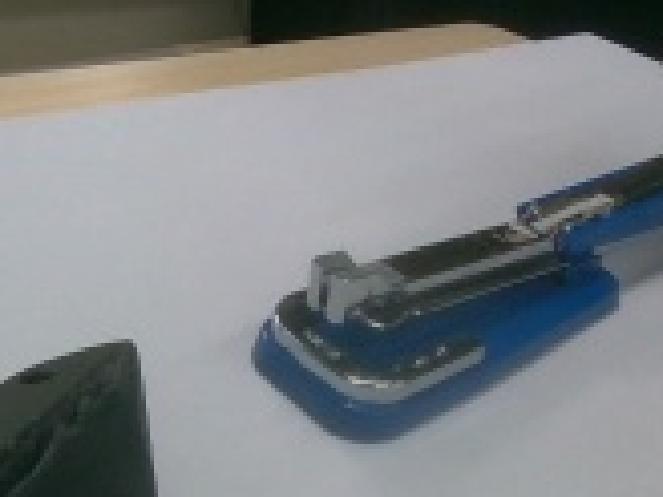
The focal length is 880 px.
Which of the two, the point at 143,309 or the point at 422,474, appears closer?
the point at 422,474

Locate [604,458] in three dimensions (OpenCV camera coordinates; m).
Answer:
(0.080, 0.061, 0.245)

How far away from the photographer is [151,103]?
1.384 ft

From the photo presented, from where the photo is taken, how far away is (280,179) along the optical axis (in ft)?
1.236

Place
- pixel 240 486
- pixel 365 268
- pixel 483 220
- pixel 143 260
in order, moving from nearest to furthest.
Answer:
pixel 240 486, pixel 365 268, pixel 143 260, pixel 483 220

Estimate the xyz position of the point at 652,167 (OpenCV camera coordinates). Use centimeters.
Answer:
(13.0, -3.3, 34.4)

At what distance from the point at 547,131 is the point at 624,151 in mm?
43

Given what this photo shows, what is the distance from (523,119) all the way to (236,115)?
157 mm

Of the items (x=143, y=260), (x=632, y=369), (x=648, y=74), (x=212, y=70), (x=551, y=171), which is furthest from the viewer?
(x=648, y=74)

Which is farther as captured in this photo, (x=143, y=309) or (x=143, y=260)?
(x=143, y=260)

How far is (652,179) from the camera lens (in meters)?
0.336

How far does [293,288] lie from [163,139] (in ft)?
0.390

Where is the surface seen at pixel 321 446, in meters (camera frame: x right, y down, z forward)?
(-0.002, 0.054, 0.239)

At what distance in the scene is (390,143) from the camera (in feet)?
1.393

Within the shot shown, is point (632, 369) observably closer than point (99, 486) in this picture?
No

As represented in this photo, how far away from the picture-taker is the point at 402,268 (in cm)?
26.4

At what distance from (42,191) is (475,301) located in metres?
0.167

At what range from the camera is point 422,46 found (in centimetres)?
63.6

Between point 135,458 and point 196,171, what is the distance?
0.290 m

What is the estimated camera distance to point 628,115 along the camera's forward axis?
0.508 meters

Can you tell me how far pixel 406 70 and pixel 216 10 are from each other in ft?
4.595

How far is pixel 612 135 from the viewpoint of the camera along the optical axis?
1.568 feet

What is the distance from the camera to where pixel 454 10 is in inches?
48.12
